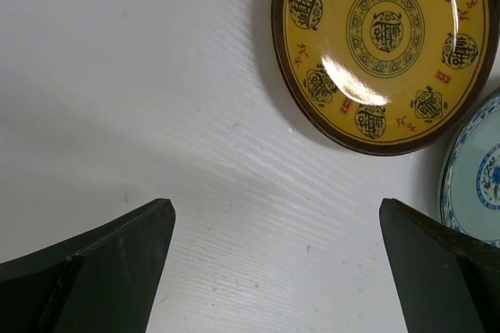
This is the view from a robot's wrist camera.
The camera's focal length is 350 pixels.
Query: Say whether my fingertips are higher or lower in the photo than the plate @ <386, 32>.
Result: Lower
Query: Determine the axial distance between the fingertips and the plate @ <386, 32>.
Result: 4.5 inches
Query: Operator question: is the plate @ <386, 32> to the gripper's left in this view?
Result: No
